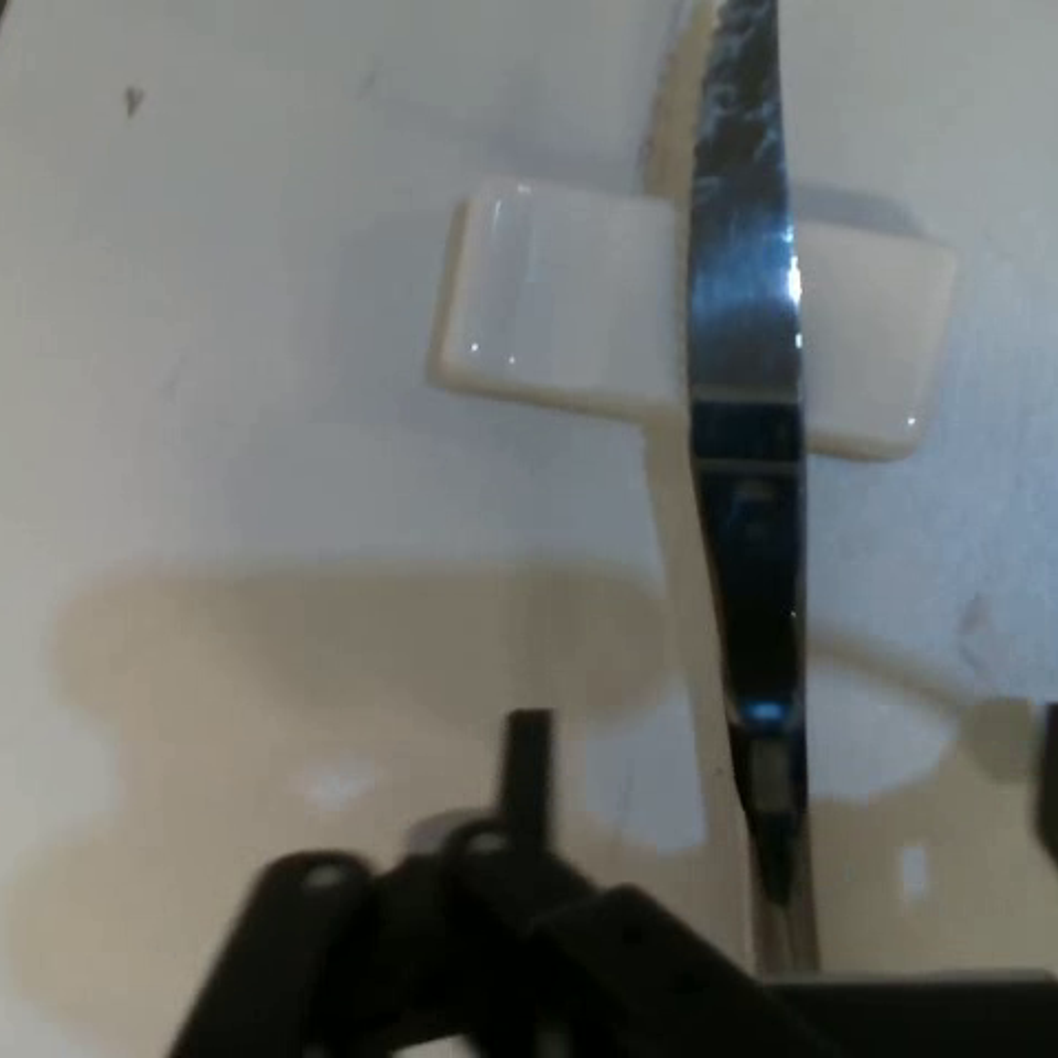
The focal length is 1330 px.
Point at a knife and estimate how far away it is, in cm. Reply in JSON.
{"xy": [759, 552], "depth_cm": 19.2}
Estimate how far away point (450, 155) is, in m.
0.222
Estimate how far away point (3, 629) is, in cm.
22.3
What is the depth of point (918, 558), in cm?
21.3
